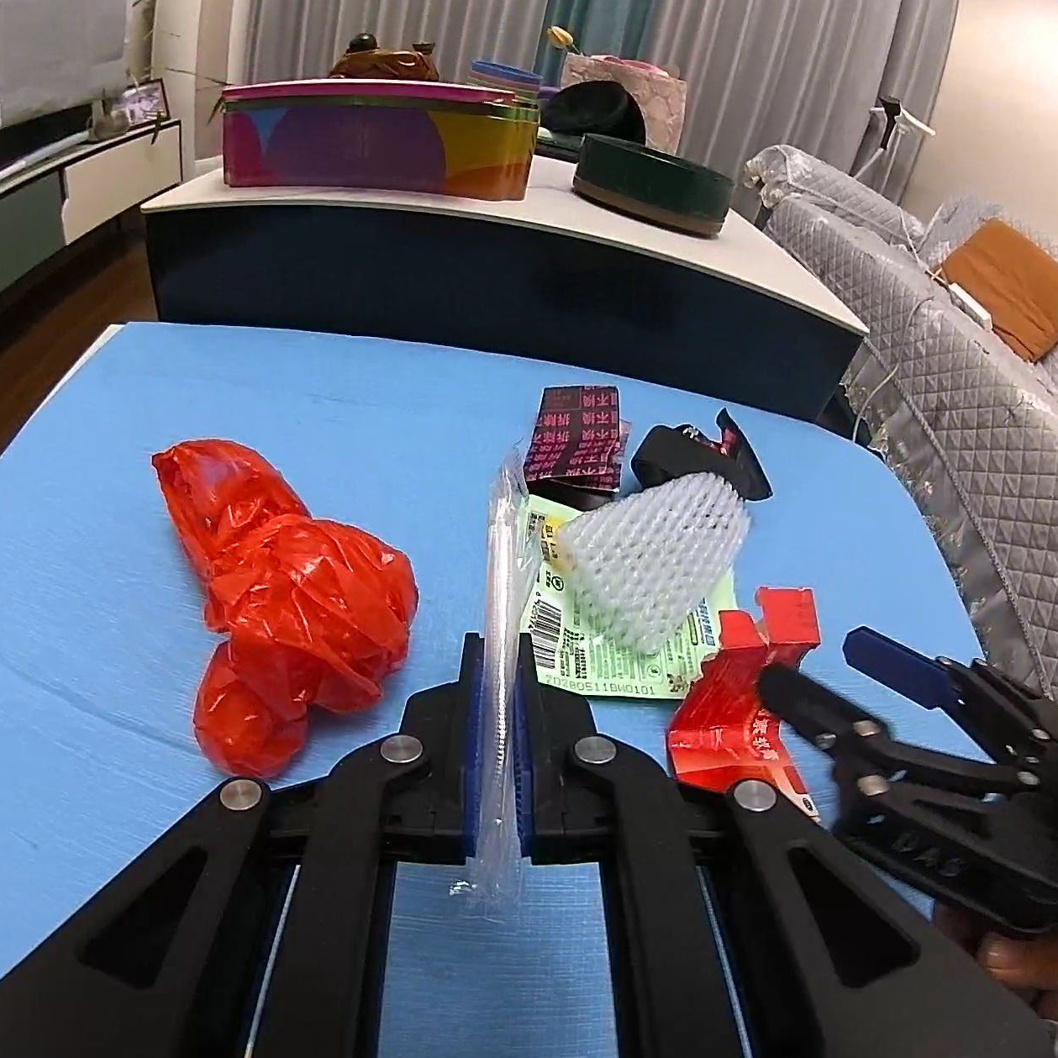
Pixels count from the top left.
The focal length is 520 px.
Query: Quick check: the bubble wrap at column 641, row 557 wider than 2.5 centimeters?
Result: Yep.
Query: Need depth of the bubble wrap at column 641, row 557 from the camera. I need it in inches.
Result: 8.2 inches.
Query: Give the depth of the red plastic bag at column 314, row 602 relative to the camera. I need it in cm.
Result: 13.9 centimeters.
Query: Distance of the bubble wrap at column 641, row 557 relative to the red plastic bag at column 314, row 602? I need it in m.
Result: 0.130 meters.
